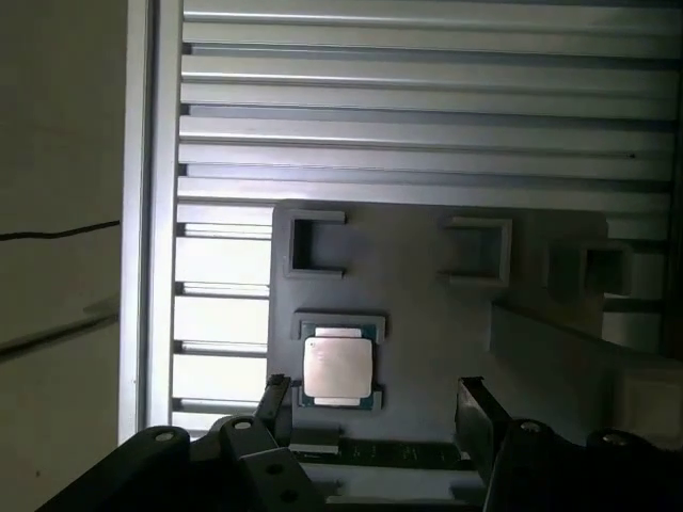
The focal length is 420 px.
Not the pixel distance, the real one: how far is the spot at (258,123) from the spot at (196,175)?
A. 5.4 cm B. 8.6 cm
A
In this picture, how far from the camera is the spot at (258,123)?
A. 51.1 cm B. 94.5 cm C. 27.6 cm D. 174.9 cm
C
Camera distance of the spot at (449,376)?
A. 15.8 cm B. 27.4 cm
B
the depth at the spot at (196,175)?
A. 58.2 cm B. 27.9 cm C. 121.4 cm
B
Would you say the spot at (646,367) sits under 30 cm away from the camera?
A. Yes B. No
A
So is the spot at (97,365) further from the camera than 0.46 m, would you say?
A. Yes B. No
A
